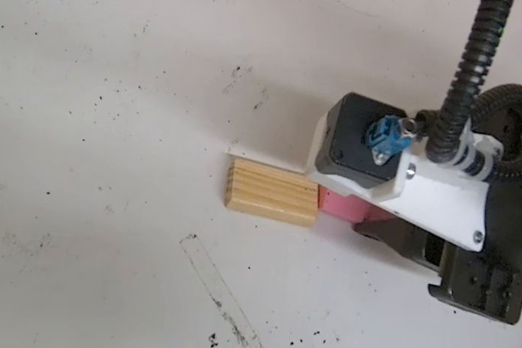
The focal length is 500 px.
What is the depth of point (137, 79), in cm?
34.2
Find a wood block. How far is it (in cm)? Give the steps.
Position in the image: (271, 193)
Edges: (227, 181), (318, 204)
Size in the image = √((318 − 227)² + (204 − 181)²) = 94 px
Real size ≈ 6.3 cm
Depth = focal length × real size ÷ size in the image = 500 × 6.3 ÷ 94 = 33.5 cm
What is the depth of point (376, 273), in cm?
34.0
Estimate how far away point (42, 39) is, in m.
0.333
